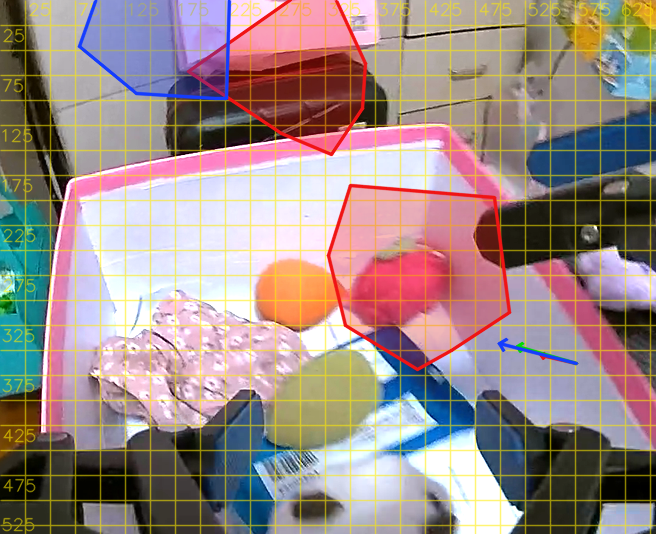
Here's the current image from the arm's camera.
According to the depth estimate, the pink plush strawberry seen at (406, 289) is 295 millimetres from the camera.
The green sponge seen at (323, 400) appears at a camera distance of 241 millimetres.
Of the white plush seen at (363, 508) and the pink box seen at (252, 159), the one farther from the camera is the pink box.
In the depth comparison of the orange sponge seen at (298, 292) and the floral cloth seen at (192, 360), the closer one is the floral cloth.
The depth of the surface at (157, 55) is 880 millimetres.
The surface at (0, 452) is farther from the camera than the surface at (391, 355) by 620 millimetres.
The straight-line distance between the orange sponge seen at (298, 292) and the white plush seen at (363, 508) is 149 millimetres.
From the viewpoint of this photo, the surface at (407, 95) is 1164 millimetres away.
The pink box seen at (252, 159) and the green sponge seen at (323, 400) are 124 millimetres apart.
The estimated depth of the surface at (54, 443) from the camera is 92 millimetres.
